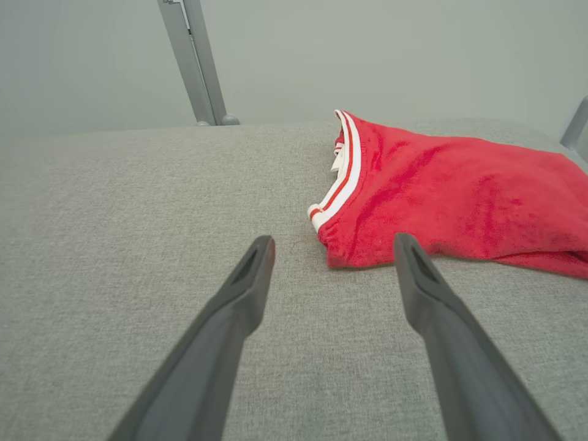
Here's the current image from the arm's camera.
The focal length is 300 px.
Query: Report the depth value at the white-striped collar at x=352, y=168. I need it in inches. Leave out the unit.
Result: 9.7
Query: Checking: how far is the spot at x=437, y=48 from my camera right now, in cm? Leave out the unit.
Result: 59.2
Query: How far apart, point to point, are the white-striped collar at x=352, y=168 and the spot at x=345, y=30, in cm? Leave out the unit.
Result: 46.9
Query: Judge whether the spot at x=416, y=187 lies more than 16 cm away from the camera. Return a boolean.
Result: True
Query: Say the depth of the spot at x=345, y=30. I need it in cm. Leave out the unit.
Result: 57.8
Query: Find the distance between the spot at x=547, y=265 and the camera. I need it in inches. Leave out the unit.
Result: 7.1
